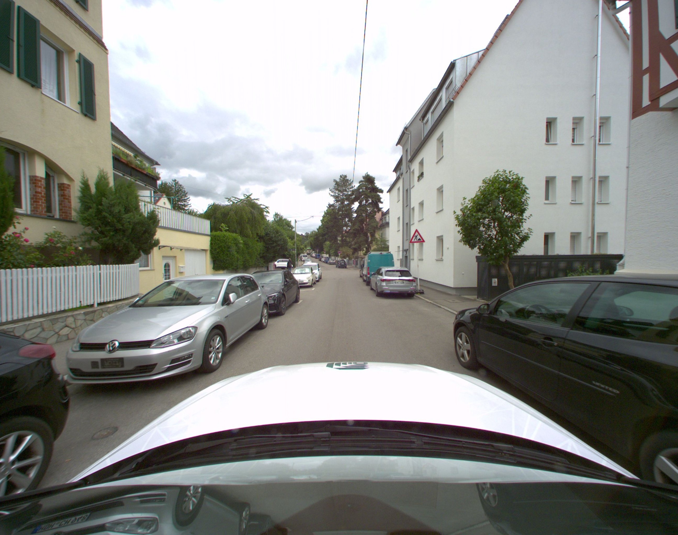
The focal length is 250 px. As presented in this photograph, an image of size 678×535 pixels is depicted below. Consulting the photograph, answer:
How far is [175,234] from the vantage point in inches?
480

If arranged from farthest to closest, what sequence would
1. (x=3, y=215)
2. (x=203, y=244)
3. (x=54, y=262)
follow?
(x=203, y=244) > (x=54, y=262) > (x=3, y=215)

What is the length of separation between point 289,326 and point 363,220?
136 feet

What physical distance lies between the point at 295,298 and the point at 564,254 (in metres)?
11.3

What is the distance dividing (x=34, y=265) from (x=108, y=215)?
2.19m

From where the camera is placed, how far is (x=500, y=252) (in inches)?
353

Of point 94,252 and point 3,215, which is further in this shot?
point 94,252

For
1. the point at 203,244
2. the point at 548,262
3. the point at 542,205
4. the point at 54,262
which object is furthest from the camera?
the point at 203,244

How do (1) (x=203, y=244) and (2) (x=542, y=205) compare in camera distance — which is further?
(1) (x=203, y=244)

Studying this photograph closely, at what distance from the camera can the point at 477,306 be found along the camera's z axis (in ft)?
11.1

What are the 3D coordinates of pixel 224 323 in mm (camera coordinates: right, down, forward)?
(-2007, 955, 4276)

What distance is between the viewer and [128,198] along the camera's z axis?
736 centimetres

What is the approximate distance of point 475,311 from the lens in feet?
11.0

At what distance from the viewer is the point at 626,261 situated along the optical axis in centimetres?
510

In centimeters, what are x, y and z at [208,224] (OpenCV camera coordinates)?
(-818, -247, 1539)

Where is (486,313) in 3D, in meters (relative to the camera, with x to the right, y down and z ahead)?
(1.93, 0.63, 3.42)

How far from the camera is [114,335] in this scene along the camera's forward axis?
3.21m

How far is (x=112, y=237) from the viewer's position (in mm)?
7083

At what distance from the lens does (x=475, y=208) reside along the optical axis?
366 inches

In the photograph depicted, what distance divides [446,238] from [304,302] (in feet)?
26.2

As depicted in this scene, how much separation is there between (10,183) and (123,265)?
2.48m

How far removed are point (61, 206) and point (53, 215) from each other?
1.11 feet

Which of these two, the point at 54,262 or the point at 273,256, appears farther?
the point at 273,256
